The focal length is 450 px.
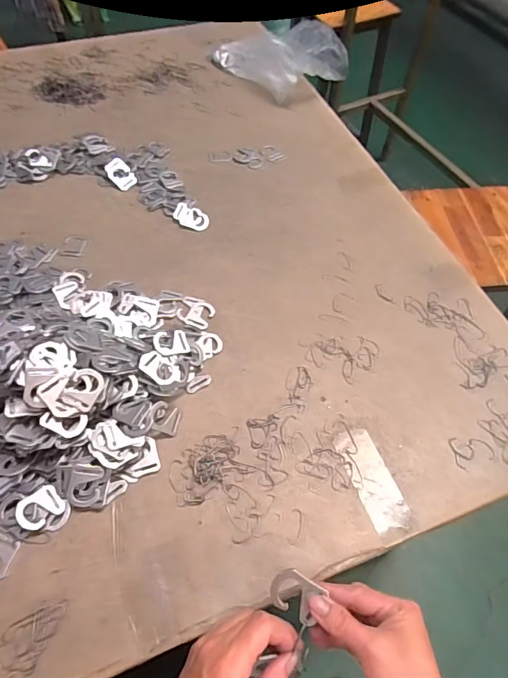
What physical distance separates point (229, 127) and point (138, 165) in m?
0.216

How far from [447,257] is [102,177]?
602mm

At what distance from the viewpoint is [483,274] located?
0.930 meters

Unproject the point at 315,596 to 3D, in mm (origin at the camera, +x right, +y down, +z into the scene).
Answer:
(49, 204, 354)

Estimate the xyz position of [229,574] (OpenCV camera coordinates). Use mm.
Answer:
(-25, 248, 470)

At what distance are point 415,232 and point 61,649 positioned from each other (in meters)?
0.720

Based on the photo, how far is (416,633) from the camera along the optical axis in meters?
0.331

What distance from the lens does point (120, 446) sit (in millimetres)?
498

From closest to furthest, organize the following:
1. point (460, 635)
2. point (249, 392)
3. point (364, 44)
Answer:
point (249, 392) < point (460, 635) < point (364, 44)

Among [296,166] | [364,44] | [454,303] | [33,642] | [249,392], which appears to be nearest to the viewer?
[33,642]

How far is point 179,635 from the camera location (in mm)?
439

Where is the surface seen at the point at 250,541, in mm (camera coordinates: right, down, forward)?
(-3, 220, 484)

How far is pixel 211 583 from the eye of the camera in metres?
0.465

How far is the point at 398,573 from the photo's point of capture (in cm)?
119.4

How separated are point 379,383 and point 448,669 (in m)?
0.950

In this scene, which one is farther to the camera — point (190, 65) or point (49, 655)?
point (190, 65)

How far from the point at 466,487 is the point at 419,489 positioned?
2.14 inches

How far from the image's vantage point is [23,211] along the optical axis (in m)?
0.745

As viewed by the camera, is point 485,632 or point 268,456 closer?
point 268,456

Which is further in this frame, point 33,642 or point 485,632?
point 485,632

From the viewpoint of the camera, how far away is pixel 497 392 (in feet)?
1.932

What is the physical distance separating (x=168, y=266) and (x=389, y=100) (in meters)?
1.538

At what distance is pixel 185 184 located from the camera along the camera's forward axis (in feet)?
2.576
